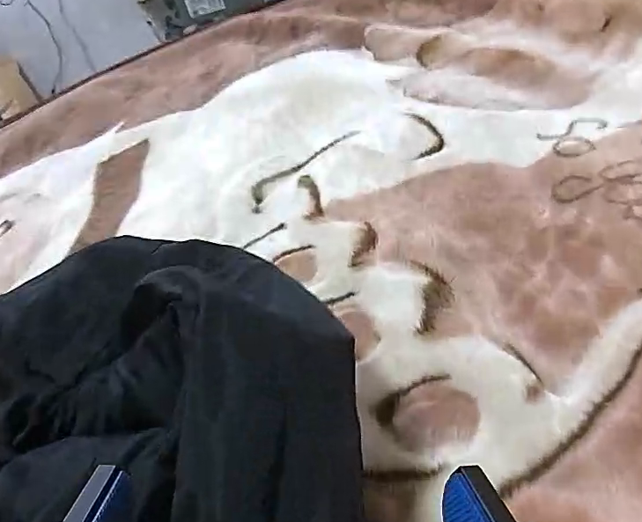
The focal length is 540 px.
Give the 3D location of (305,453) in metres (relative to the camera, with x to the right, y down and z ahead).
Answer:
(-0.004, 0.054, 0.145)

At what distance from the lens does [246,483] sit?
13.9cm

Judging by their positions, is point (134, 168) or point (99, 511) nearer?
point (99, 511)

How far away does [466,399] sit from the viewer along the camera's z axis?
22.4cm

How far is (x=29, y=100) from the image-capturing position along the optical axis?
152.7 cm

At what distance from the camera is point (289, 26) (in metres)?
0.645

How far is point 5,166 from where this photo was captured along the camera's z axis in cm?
69.6

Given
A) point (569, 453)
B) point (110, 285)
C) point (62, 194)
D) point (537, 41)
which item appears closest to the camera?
point (569, 453)

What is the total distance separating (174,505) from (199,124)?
453 mm

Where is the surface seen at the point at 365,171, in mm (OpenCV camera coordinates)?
(31, -63, 380)

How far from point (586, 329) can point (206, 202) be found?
0.293m

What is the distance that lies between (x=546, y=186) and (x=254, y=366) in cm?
24.2

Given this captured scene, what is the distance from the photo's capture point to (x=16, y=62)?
5.020 feet

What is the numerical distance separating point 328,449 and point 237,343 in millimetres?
40

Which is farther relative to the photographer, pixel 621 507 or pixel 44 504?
pixel 44 504

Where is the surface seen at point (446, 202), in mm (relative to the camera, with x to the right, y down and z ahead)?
(77, -37, 327)

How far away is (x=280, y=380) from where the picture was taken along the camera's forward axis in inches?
5.97

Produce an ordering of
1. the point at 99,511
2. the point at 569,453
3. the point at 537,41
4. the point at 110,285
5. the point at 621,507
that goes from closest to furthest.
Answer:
the point at 99,511
the point at 621,507
the point at 569,453
the point at 110,285
the point at 537,41

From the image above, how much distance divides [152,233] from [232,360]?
285 mm

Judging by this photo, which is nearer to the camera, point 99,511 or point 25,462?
point 99,511

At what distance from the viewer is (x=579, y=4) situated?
1.482 ft

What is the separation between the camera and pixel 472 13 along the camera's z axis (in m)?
0.551

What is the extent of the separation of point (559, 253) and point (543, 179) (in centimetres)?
7.0
